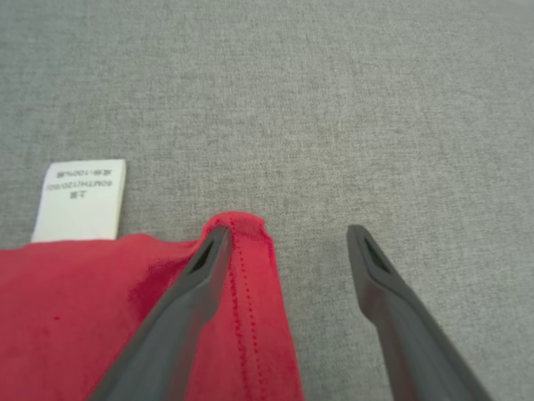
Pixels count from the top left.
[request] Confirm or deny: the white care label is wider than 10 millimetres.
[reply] yes
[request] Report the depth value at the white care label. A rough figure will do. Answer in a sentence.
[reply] From where the picture was taken, the white care label is about 100 millimetres away.
